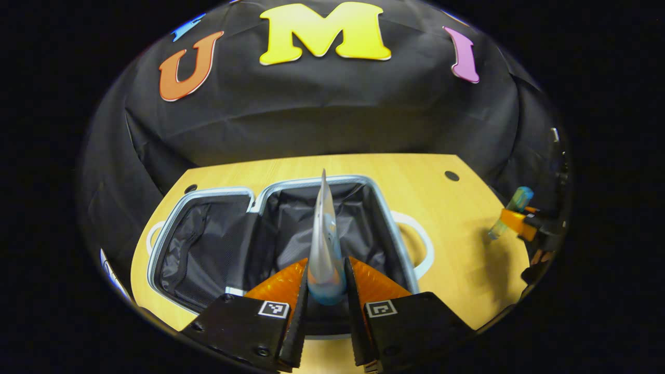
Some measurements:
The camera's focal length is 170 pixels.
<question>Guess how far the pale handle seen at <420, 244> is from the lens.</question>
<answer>About 266 mm from the camera.</answer>
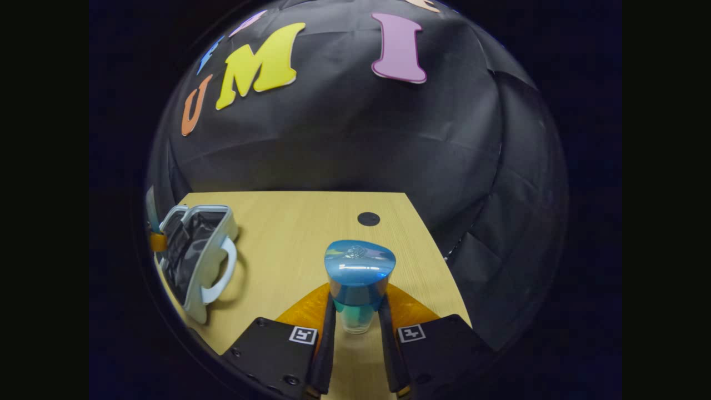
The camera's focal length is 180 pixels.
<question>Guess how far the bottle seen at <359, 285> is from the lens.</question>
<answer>About 87 mm from the camera.</answer>
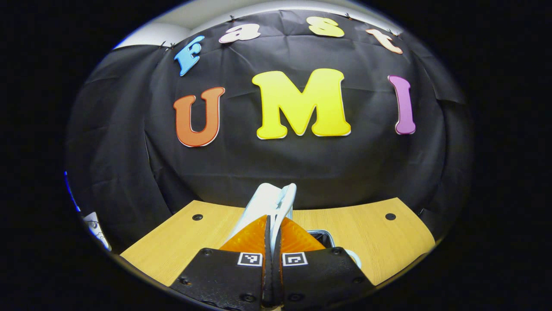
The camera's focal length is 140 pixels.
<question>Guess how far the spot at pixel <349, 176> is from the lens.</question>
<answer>About 447 mm from the camera.</answer>
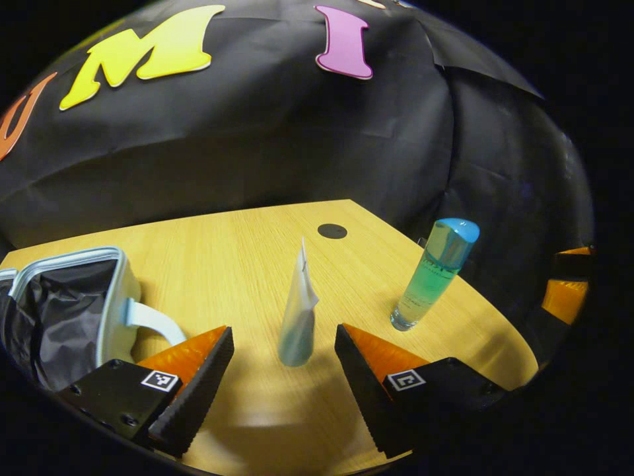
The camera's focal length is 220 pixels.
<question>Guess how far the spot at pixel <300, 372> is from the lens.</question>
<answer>About 152 mm from the camera.</answer>
